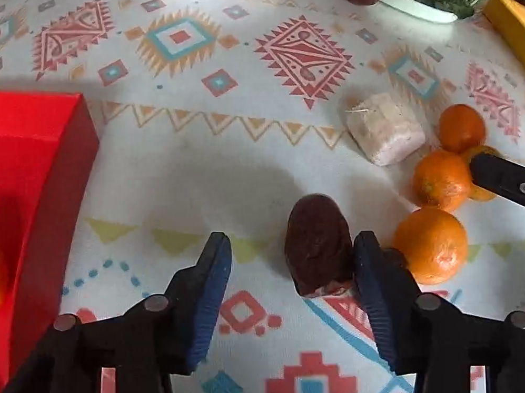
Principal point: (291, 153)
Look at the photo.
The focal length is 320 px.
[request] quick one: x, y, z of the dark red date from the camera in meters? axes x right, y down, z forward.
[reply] (0.009, 0.036, 0.114)
